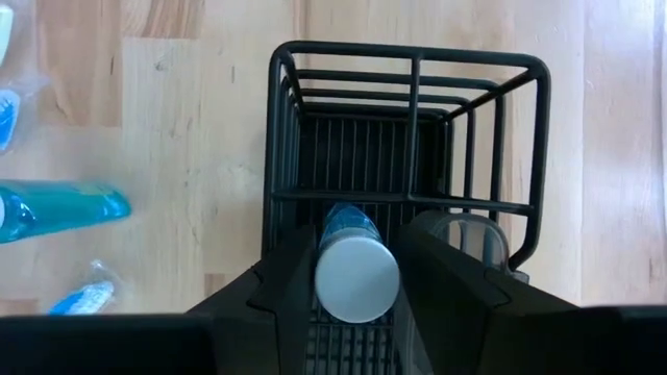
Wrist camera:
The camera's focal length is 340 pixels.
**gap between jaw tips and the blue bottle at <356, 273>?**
The gap is 23 mm.

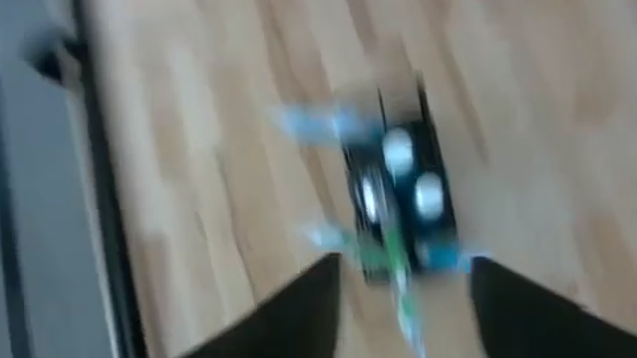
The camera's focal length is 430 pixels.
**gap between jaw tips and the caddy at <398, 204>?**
The gap is 254 mm.

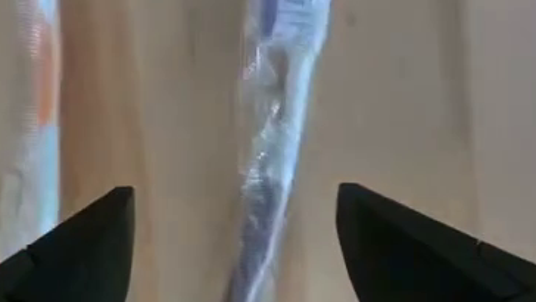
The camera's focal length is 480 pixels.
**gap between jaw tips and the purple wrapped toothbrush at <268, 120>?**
The gap is 34 mm.

